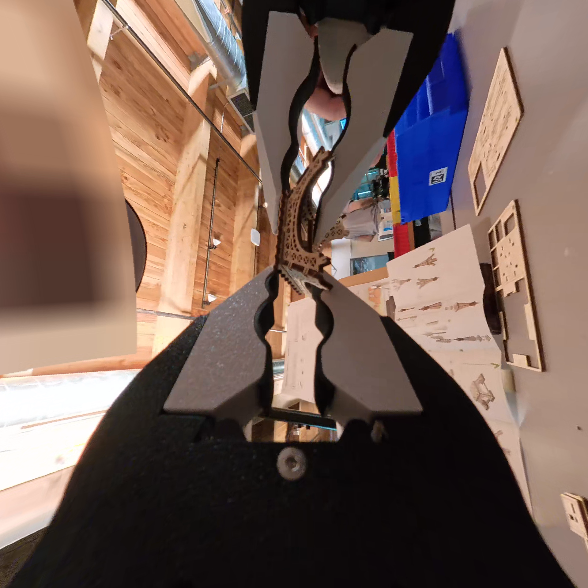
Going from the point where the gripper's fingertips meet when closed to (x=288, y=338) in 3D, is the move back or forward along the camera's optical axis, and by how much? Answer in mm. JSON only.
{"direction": "forward", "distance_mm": 650}

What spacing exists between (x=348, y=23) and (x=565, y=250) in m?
0.206

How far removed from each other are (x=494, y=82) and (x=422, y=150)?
172mm

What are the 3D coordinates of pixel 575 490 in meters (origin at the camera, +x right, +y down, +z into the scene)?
(0.213, 0.149, 0.187)

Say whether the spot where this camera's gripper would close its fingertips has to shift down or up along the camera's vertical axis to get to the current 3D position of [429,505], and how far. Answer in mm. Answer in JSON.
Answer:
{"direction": "down", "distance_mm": 53}

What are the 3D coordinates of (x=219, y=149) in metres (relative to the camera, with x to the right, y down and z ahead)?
(-1.212, -2.342, 3.993)

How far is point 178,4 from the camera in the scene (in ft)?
8.372

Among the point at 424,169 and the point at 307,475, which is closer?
the point at 307,475

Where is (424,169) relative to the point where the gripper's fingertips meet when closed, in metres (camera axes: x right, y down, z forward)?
(0.254, -0.227, 0.327)

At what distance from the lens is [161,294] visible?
2.891 meters

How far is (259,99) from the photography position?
127mm

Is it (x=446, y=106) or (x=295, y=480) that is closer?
(x=295, y=480)

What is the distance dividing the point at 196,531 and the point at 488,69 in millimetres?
464

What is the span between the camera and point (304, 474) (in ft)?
0.162

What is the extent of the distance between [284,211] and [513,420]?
350 millimetres

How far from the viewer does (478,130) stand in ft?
1.075

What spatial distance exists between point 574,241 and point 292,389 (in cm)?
67.9

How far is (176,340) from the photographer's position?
0.277 ft

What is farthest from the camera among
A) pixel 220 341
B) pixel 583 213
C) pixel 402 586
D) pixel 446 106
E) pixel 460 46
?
pixel 460 46

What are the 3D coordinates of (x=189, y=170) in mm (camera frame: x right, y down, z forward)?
(-1368, -1612, 3218)

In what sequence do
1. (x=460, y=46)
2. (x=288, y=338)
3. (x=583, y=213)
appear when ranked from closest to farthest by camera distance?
(x=583, y=213)
(x=460, y=46)
(x=288, y=338)

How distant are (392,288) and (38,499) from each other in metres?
2.261

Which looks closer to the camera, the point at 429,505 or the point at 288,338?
the point at 429,505

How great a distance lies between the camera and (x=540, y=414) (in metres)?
0.229

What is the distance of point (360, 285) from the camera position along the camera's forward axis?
58.6 centimetres

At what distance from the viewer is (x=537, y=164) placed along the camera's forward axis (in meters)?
0.205

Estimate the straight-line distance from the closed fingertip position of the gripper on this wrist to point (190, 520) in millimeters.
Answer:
124
